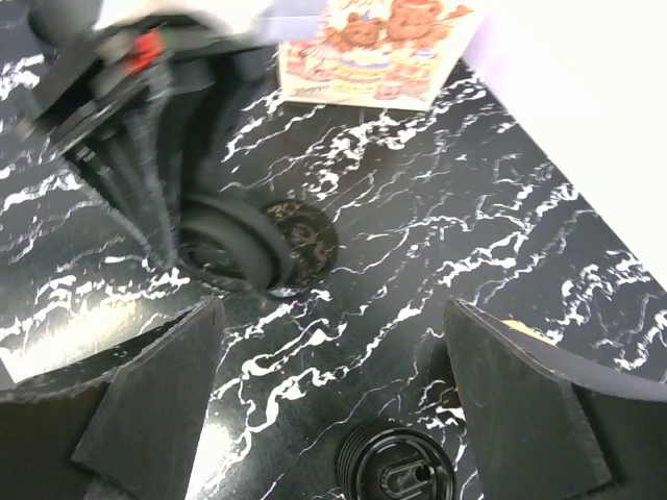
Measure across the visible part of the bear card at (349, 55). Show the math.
Real size ~ 22.3 cm
Endpoints: (278, 55), (462, 55)
Size in pixels = 462 - 278 = 184 px
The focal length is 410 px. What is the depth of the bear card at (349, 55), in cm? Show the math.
Depth = focal length * real size / size in pixels = 410 * 22.3 / 184 = 49.7 cm
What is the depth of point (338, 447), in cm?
41.2
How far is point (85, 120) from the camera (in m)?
0.176
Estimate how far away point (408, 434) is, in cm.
35.2
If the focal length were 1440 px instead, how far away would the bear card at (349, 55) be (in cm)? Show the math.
Depth = focal length * real size / size in pixels = 1440 * 22.3 / 184 = 174.5 cm
